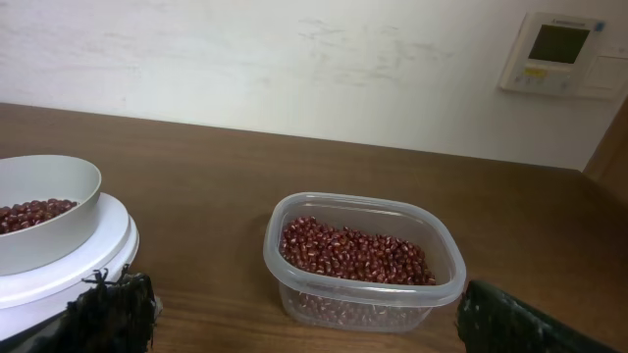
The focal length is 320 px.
Distance of the spot at column 578, row 19 from the lens?
(1) 50.3 centimetres (2) 96.1 centimetres
(1) 50.3 centimetres
Tell me the distance from the viewpoint to the wall panel at column 554, row 49.
(1) 52.4 centimetres (2) 93.8 centimetres
(1) 52.4 centimetres
Say the depth of the spot at column 334, row 219.
(1) 31.9 centimetres (2) 16.3 centimetres
(1) 31.9 centimetres
When you look at this photo, can you tell me which of the two, the spot at column 424, row 333 or the spot at column 86, row 125, is positioned farther away from the camera that took it?
(1) the spot at column 86, row 125 (2) the spot at column 424, row 333
(1) the spot at column 86, row 125
Report the depth value at the spot at column 310, row 31.
(1) 53.4 centimetres (2) 13.9 centimetres (3) 7.1 centimetres (4) 27.3 centimetres
(1) 53.4 centimetres
So how far is the spot at column 334, row 219 from the spot at column 432, row 66?
(1) 38.4 centimetres (2) 18.0 centimetres
(1) 38.4 centimetres
